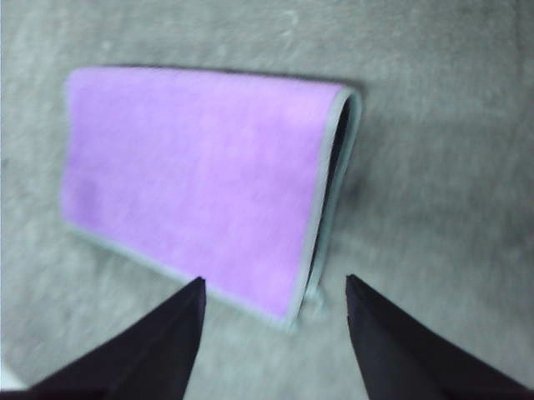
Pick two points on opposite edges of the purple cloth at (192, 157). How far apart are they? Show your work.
Actual size ≈ 12.9 cm
Opposite edges: (172, 273), (207, 72)
Apparent size = sqrt((207 - 172)^2 + (273 - 72)^2) = 204 px
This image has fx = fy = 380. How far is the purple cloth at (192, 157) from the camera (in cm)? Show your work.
Depth = focal length * actual size / apparent size = 380 * 12.9 / 204 = 24.0 cm
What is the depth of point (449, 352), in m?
0.079
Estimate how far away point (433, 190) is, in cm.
17.0
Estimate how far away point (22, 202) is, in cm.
36.3
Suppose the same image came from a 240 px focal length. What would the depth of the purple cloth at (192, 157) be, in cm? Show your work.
Depth = focal length * actual size / apparent size = 240 * 12.9 / 204 = 15.2 cm
